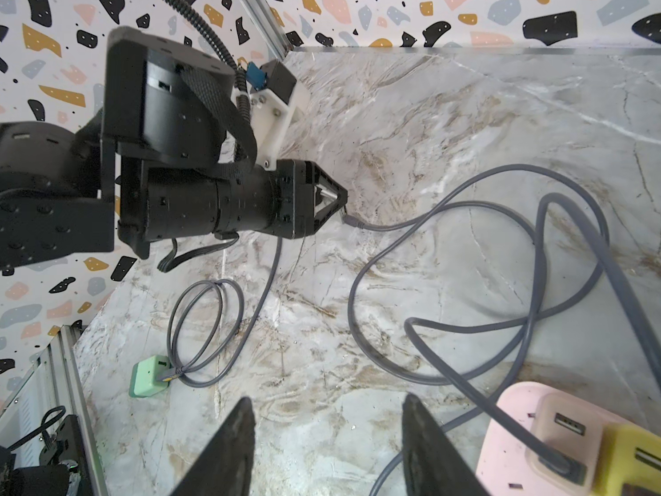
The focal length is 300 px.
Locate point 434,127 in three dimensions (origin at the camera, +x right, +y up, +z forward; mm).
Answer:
(131, 142, 377)

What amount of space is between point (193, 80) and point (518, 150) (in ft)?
1.026

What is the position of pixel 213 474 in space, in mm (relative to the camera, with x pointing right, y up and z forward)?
(-25, -46, 66)

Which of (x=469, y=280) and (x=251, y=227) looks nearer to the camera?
(x=251, y=227)

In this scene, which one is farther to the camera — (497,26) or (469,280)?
(497,26)

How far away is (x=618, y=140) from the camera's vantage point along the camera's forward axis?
274 mm

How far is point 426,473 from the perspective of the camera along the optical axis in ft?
0.240

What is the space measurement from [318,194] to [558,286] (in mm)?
222

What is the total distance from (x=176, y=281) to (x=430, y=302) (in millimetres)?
403

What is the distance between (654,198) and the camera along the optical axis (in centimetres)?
24.4

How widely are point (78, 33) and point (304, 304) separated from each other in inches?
21.55

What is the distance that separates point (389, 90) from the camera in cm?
44.4

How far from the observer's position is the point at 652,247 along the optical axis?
23.2 cm

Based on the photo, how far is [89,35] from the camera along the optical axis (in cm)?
47.8

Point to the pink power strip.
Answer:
[503,437]

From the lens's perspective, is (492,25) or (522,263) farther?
(492,25)

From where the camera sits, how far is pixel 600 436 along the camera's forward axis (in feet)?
0.506

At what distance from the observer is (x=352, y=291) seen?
0.329 metres
